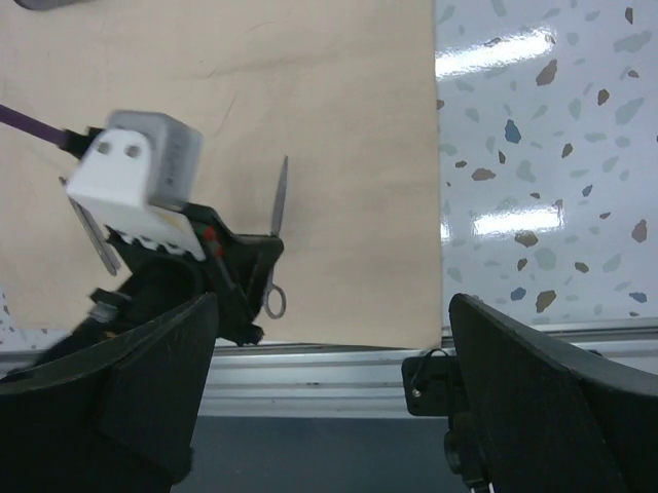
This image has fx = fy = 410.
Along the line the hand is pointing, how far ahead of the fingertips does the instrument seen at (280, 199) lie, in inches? 9.3 in
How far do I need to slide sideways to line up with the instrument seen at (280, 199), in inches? Left: 2.3 in
